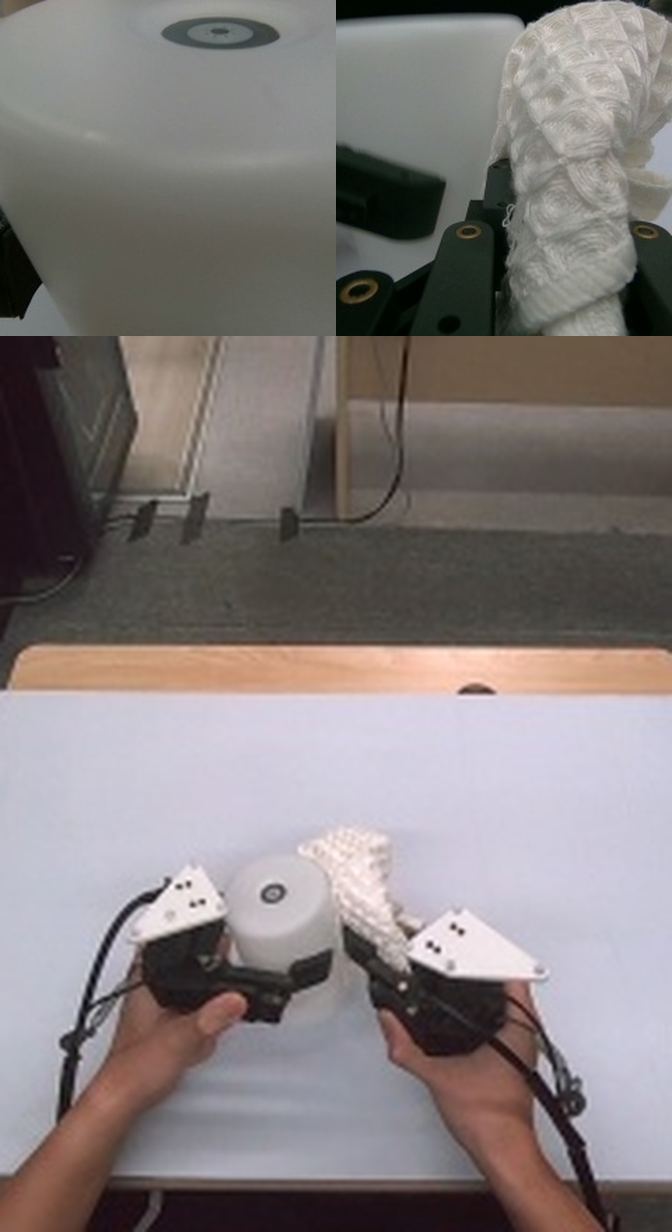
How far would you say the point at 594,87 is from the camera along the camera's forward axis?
67 mm

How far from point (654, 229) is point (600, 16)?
0.06m

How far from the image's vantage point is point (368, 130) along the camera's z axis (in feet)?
0.35

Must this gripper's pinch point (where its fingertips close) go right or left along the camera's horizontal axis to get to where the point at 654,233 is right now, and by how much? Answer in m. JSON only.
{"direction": "right", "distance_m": 0.026}

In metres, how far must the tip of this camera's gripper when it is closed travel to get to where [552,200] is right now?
0.05

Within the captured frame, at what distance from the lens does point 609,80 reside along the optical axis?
67 mm

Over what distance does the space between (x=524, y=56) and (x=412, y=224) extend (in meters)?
0.06

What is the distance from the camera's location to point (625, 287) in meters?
0.07

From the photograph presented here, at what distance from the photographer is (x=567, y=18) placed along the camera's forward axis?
81 mm

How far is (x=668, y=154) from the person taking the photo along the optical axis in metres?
0.27

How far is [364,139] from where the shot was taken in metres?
0.11

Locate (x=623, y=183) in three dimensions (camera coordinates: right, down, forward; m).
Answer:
(0.025, 0.003, 0.063)

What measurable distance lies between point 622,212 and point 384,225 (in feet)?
0.24

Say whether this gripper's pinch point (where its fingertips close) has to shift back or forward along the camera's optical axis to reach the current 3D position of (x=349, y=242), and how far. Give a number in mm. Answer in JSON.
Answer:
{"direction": "forward", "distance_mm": 117}

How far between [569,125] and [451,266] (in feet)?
0.13

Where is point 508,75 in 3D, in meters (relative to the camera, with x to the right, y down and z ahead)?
(0.002, -0.027, 0.090)

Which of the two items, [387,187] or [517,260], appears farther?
[387,187]

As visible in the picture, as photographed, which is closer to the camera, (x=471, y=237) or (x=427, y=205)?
(x=471, y=237)

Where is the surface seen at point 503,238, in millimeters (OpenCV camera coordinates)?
(0, 19, 84)

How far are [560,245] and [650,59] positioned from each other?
5.6 cm

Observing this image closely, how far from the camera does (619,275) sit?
0.189 feet

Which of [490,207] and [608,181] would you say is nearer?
[608,181]

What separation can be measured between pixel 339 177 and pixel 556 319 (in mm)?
73

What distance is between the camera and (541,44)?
81 millimetres

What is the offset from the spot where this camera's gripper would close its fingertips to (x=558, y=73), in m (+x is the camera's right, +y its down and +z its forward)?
(0.000, -0.029, -0.040)
